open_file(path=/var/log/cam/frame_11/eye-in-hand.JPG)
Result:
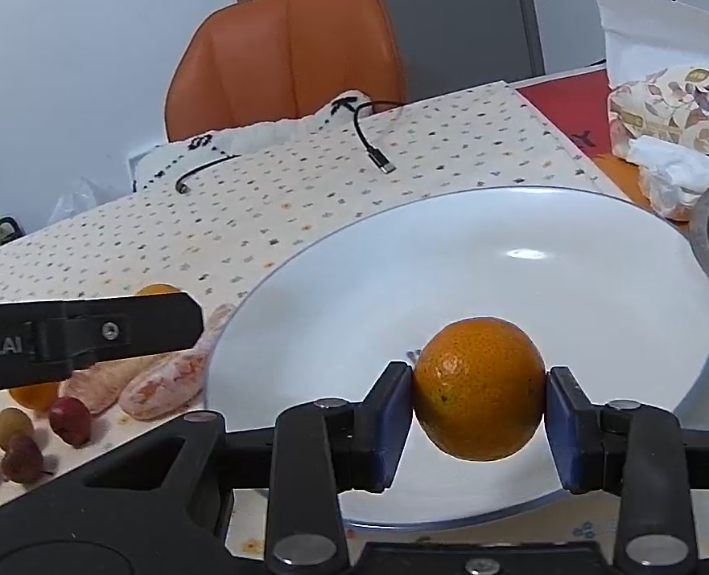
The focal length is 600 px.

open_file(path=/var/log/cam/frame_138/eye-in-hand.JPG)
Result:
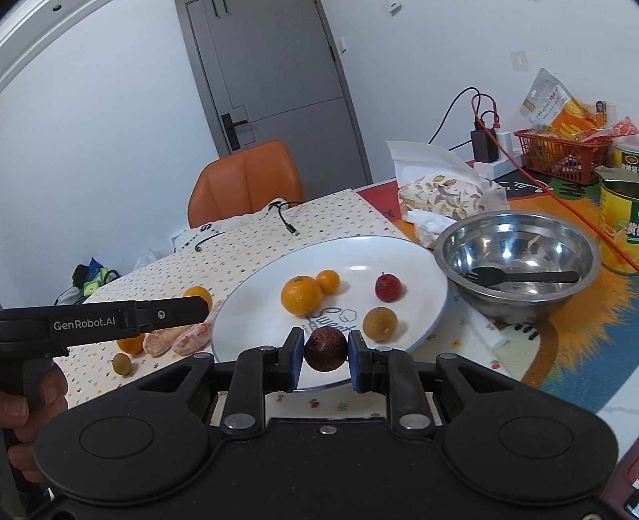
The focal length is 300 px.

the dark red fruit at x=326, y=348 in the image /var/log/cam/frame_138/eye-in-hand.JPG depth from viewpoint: 12 cm
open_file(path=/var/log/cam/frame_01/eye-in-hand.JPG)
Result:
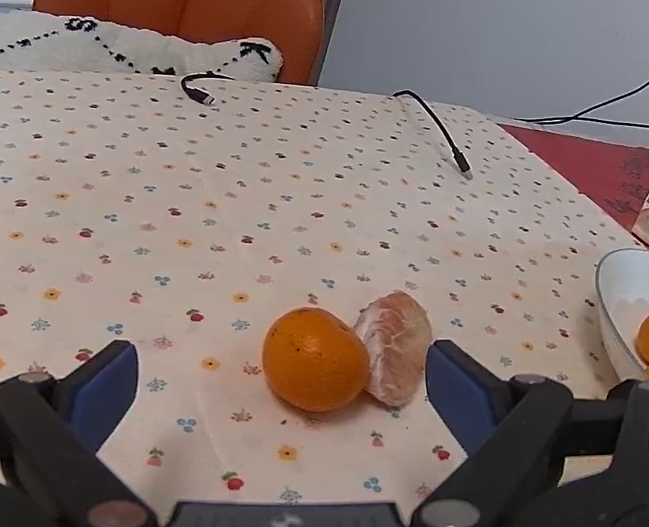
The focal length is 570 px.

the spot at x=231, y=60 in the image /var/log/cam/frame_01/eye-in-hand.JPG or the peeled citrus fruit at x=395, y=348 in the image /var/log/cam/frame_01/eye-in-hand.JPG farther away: the spot at x=231, y=60 in the image /var/log/cam/frame_01/eye-in-hand.JPG
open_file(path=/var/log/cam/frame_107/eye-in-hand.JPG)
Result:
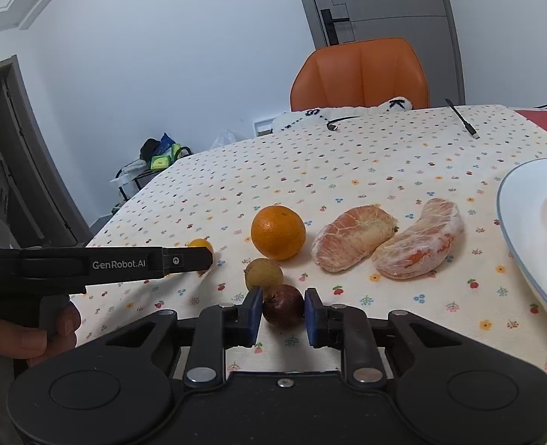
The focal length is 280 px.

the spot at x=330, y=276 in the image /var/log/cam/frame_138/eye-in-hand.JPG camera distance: 30 cm
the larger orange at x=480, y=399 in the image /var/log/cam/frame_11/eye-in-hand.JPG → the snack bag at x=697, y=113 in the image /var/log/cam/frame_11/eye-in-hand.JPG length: 28 cm
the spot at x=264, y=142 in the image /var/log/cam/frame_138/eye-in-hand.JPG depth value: 168 cm
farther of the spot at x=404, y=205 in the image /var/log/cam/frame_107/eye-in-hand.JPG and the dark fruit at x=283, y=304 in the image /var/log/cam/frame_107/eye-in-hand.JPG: the spot at x=404, y=205 in the image /var/log/cam/frame_107/eye-in-hand.JPG
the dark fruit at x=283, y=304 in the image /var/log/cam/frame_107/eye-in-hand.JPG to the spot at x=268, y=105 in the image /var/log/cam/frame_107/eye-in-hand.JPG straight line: 173 cm
